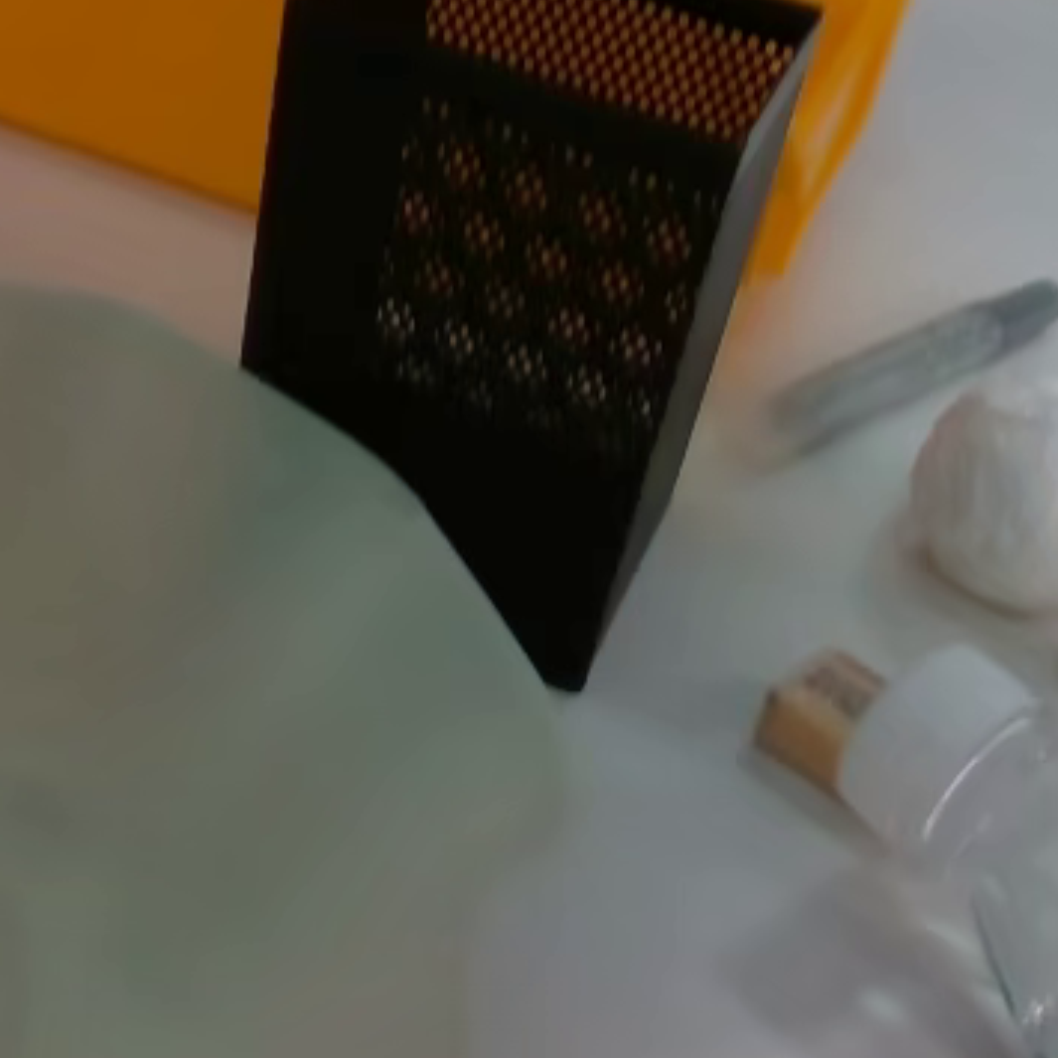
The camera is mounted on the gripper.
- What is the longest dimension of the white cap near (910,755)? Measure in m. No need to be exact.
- The overall length of the white cap near (910,755) works out to 0.03 meters.
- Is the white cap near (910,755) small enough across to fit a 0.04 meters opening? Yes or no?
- Yes
